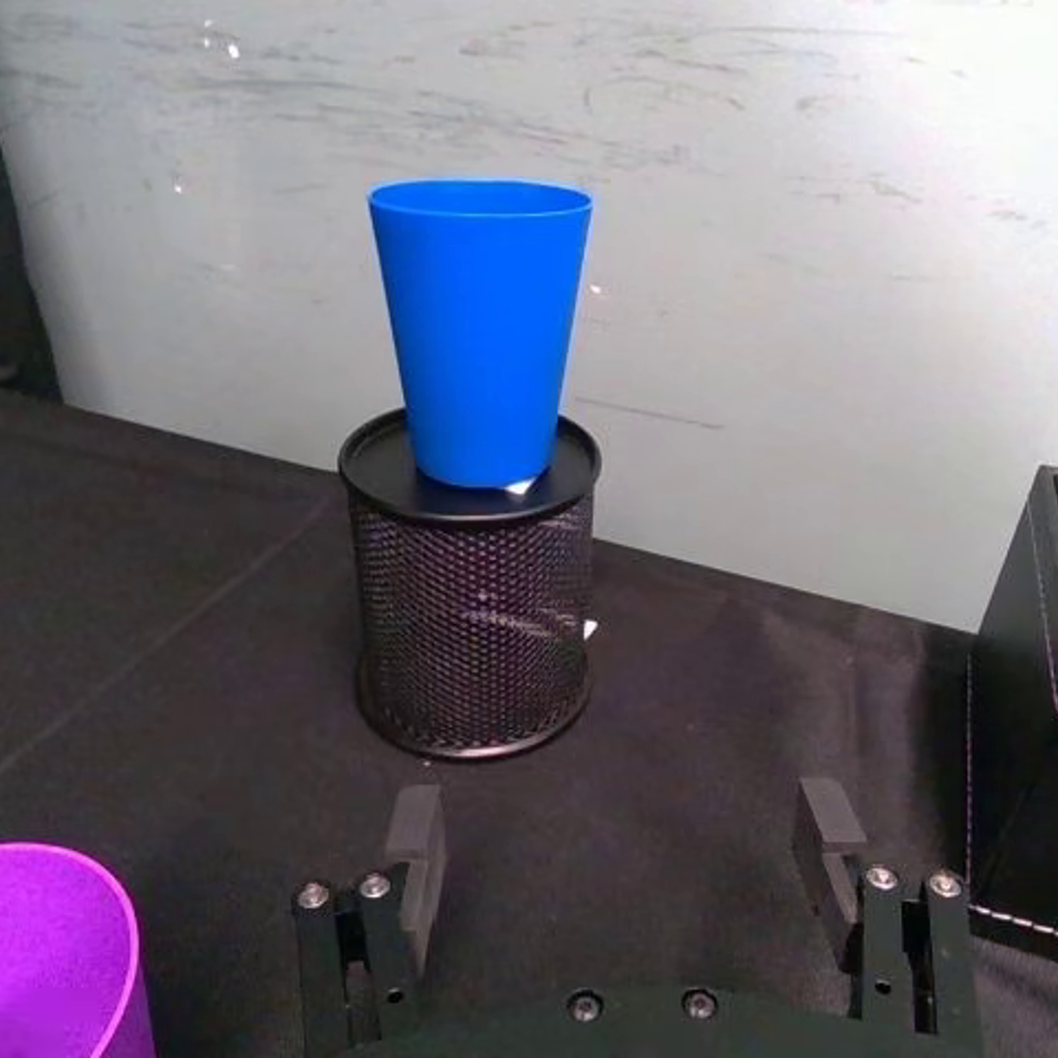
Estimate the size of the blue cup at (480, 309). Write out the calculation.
Actual size ≈ 9.5 cm
Edges: (480, 181), (480, 486)
Size in pixels = 486 - 181 = 305 px
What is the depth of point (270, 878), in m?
0.255
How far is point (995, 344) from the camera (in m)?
0.545
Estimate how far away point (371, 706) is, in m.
0.313
